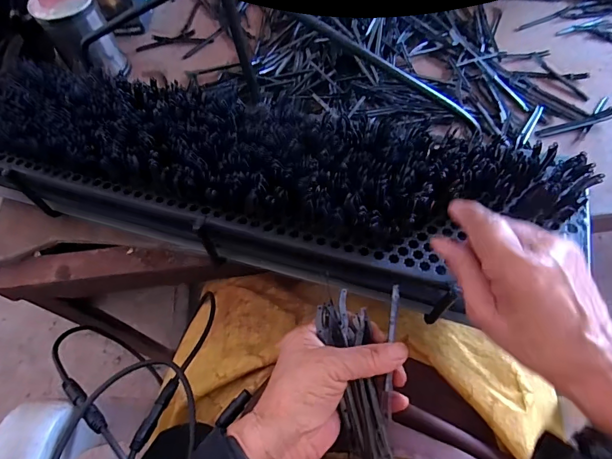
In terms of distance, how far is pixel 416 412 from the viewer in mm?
327

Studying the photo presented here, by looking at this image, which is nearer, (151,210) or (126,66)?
(151,210)

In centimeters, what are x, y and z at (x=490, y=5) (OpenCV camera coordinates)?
(27.6, -33.7, 59.3)

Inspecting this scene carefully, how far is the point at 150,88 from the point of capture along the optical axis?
0.384m

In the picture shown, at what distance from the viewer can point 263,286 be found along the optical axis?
0.437 metres

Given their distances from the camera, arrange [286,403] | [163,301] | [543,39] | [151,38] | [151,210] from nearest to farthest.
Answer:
1. [286,403]
2. [151,210]
3. [543,39]
4. [151,38]
5. [163,301]

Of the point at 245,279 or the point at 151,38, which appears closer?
the point at 245,279

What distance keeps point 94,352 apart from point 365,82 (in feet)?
2.785

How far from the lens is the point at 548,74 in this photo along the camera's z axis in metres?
0.509

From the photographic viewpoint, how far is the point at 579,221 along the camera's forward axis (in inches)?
11.96

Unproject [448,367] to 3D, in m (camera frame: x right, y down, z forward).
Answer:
(0.126, 0.122, 0.348)

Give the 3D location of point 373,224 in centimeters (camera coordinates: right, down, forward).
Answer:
(4.9, -0.4, 28.7)

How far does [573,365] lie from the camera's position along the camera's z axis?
203mm

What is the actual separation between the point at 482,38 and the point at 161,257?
0.515 metres

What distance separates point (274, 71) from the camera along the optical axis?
1.677ft

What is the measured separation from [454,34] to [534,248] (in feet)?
1.455

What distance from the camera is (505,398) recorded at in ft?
1.105

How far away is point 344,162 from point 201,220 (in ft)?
0.428

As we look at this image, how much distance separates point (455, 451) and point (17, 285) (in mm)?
474

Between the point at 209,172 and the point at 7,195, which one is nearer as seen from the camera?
the point at 209,172

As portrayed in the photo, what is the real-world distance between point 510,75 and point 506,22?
11.7 cm

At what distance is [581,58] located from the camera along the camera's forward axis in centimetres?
52.5

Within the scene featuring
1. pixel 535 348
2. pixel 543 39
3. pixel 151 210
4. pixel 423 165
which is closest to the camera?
pixel 535 348
